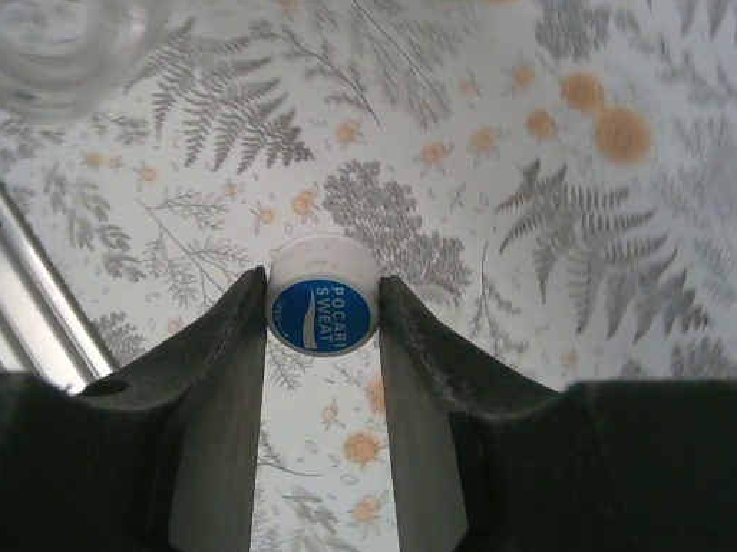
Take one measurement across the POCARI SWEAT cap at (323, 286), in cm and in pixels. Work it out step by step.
Physical span ≈ 3.1 cm
Edge pixels: (323, 235), (323, 356)
Apparent span = 356 − 235 = 121 px
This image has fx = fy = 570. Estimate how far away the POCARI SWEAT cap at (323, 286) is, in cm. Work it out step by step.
Distance from the camera = focal length × physical span / apparent span = 570 × 3.1 / 121 = 14.6 cm
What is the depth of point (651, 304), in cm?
37.2
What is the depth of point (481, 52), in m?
0.406
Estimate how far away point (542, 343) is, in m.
0.369
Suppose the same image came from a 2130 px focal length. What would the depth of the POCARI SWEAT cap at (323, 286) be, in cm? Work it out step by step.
Distance from the camera = focal length × physical span / apparent span = 2130 × 3.1 / 121 = 54.6 cm
